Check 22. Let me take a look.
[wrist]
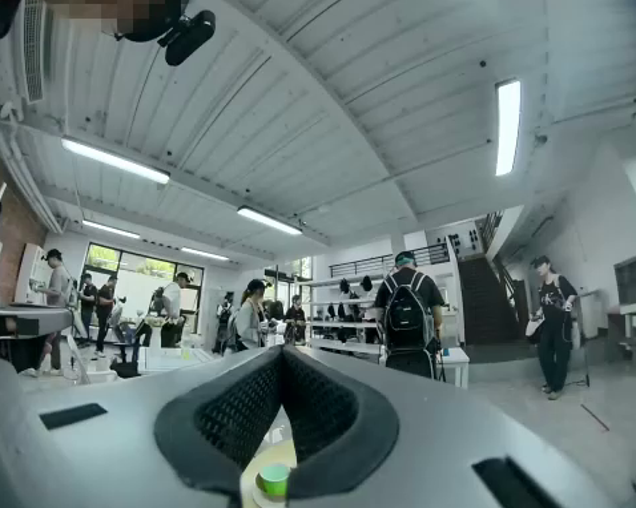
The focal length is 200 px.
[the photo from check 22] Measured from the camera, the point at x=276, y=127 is 169 cm away.
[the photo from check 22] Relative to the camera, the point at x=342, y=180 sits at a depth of 255 cm.
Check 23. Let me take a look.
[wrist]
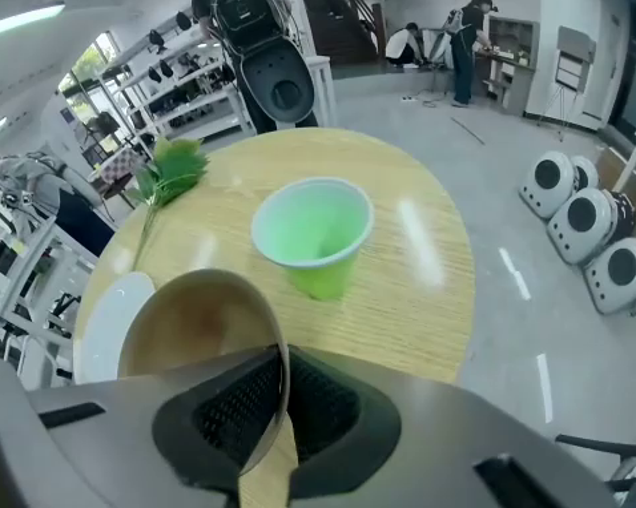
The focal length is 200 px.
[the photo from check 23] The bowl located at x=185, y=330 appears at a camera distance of 13 cm.
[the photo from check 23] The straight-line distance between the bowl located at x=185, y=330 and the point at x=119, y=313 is 16 cm.
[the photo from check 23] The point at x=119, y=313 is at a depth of 18 cm.
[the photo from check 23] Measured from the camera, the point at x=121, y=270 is 23 cm away.
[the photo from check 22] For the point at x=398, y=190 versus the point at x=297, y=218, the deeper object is the point at x=297, y=218.
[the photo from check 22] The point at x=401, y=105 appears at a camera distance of 152 cm.
